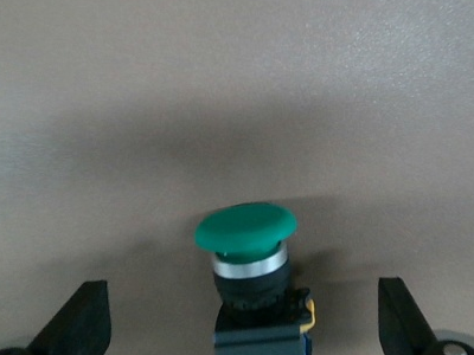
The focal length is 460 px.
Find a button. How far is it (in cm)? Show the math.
Location: (248, 244)
Endpoints: (196, 243), (296, 223)
Span in pixels = sqrt((296 - 196)^2 + (243 - 223)^2) = 102 px
Real span ≈ 3.8 cm
Distance = focal length * real span / span in pixels = 460 * 3.8 / 102 = 17.1 cm
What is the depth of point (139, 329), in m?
0.199
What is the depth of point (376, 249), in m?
0.190
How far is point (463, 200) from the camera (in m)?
0.187
